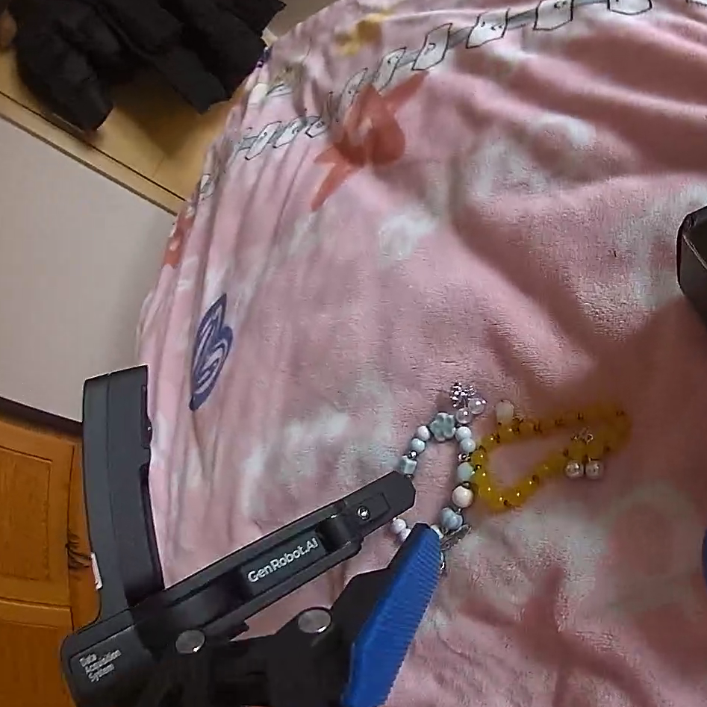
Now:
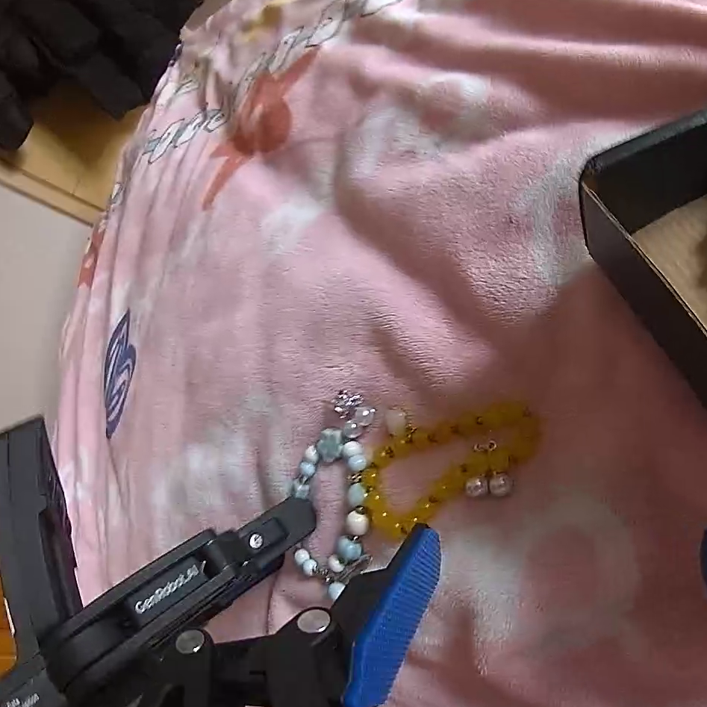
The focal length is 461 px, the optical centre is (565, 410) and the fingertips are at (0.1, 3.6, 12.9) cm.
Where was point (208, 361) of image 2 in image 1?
[320, 347]
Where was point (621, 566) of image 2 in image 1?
[687, 543]
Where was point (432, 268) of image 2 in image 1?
[544, 287]
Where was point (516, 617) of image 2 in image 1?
[595, 581]
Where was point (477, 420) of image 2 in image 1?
[578, 415]
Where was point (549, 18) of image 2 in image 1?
[643, 73]
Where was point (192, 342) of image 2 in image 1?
[301, 328]
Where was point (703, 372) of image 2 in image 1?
out of view
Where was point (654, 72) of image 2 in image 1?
out of view
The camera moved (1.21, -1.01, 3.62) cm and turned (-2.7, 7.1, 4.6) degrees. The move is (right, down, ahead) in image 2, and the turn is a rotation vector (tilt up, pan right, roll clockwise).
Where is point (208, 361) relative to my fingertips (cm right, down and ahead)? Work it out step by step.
Match in image 1: (320, 347)
Lens distortion: too large to triangulate
Depth by eye ≈ 20.6 cm
Right of the camera ≈ -20.6 cm
Down from the camera ≈ -2.8 cm
Offset = (right, down, depth) − fingertips = (-20.6, -2.8, 20.6) − (0.1, 3.6, 12.9) = (-20.7, -6.4, 7.7) cm
Between the fingers? no
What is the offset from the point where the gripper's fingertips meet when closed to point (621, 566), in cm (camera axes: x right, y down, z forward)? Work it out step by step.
Match in image 1: (687, 543)
Lens distortion: small
Corrected for the turn = (687, 543) rotated by (2.7, -7.1, -4.6) degrees = (635, 509)
Shift in y = 509 − 566 = -57 px
Pixels from centre = 509 − 410 = 99 px
Depth = (focal length × move down − pixels from centre × move ahead) / shift = (461 × (-1.01) − 99 × 3.62) / (-57) = (-465.61 − 358.38) / (-57) = -823.99 / (-57) = 14.5 cm
Right of the camera ≈ 1.9 cm
Down from the camera ≈ 5.1 cm
Offset = (right, down, depth) − fingertips = (1.9, 5.1, 14.5) − (0.1, 3.6, 12.9) = (1.8, 1.5, 1.6) cm
Between the fingers? no
